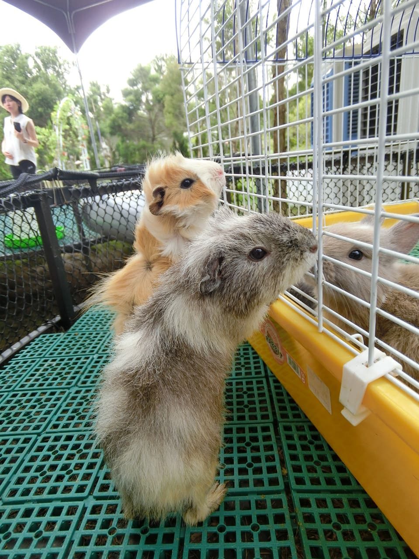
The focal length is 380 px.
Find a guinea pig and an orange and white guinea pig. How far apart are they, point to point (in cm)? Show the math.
Guinea pig: pixel (190, 361), depth ≈ 22.8 cm
Orange and white guinea pig: pixel (162, 229), depth ≈ 37.7 cm
Offset across the image ≈ 10.4 cm
Depth offset = 37.7 - 22.8 = 14.9 cm
Total distance = sqrt(offset across the image^2 + depth offset^2) = sqrt(10.4^2 + 14.9^2) = 18.2 cm
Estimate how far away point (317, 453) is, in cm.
26.5
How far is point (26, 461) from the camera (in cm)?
28.4
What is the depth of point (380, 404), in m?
0.189
